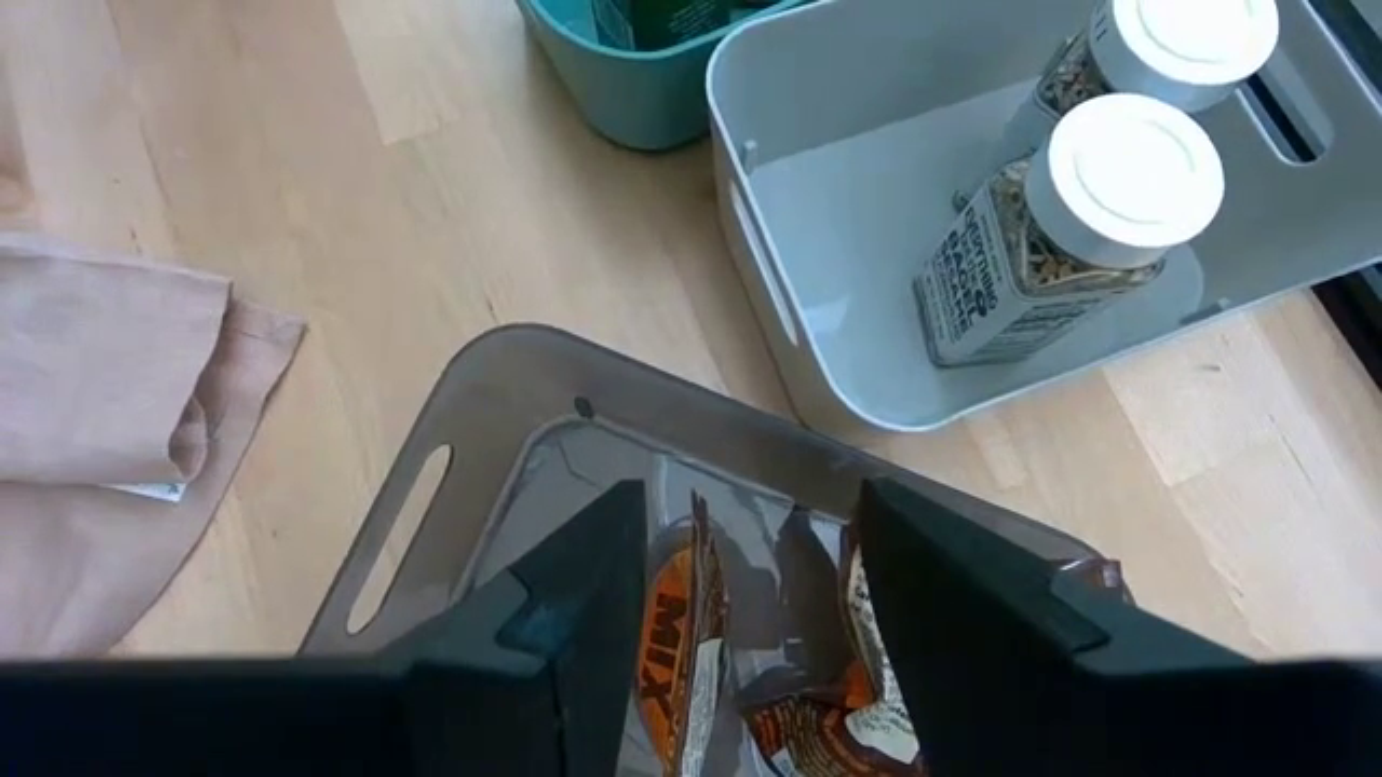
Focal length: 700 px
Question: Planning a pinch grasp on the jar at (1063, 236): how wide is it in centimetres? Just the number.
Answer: 5.1

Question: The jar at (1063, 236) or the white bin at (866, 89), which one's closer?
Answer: jar

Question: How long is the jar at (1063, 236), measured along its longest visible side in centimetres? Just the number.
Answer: 10.8

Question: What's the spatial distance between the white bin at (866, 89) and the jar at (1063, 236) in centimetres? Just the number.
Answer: 12.5

